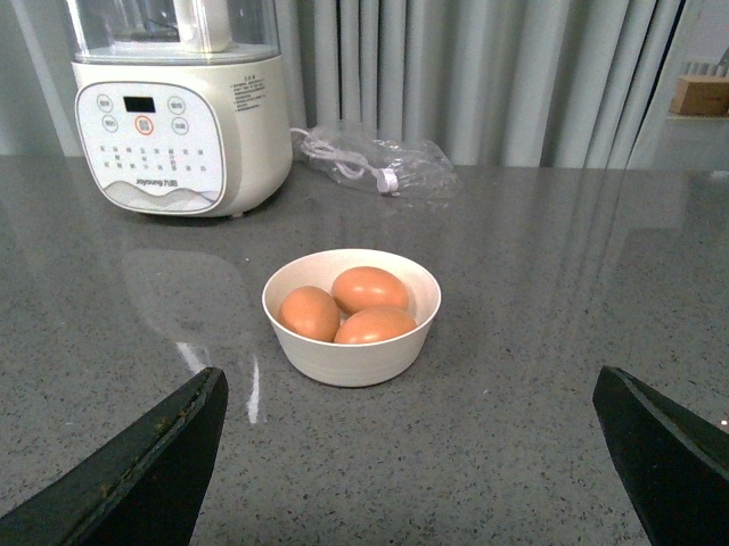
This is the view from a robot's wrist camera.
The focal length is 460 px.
The range from the camera to the white bowl seen at (327, 363) is 27.1 cm.
The Euclidean distance from the gripper fingertips to the egg seen at (381, 323) is 17.7 cm.
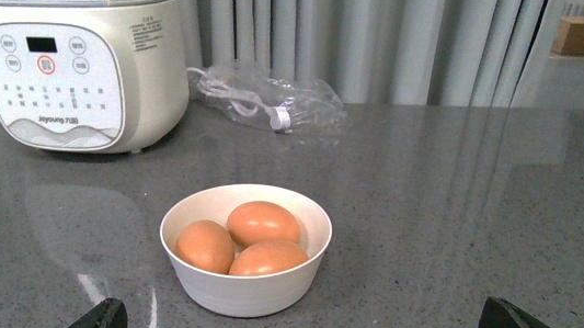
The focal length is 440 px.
The range from the camera to the white bowl seen at (222, 294) is 27.0 cm.
The Euclidean distance from the gripper fingertips to the egg seen at (266, 257) is 17.6 cm.
